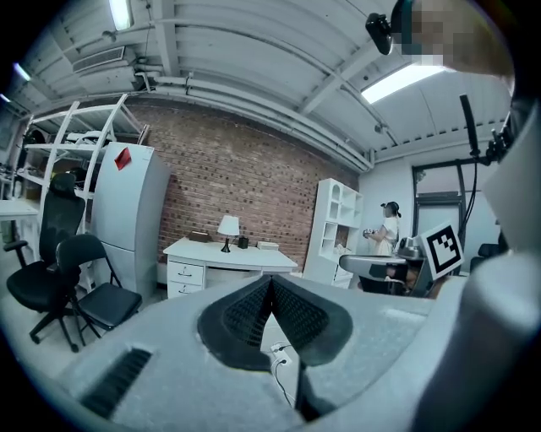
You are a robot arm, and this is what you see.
Operator: What distance is there between point (339, 238) and point (367, 217)? (in m)
Robot: 0.8 meters.
Operator: How much further away from here is point (339, 238) than point (189, 269)? (in m)
Robot: 1.4 meters.
Operator: distance from camera to point (364, 161)? (in m)
Robot: 2.0 meters.
Operator: Okay, point (183, 125) versus point (367, 217): which one's closer to the camera?
Robot: Point (183, 125).
Operator: 2.3 meters: is point (210, 181) farther than that from the camera? Reply YES or NO.
Robot: NO.
Operator: How far away from the viewer does point (177, 155) sit? (in m)
Robot: 1.3 meters.
Operator: Judging from the image, how far is point (183, 125) from point (364, 161)? (in m)
Robot: 3.1 meters.
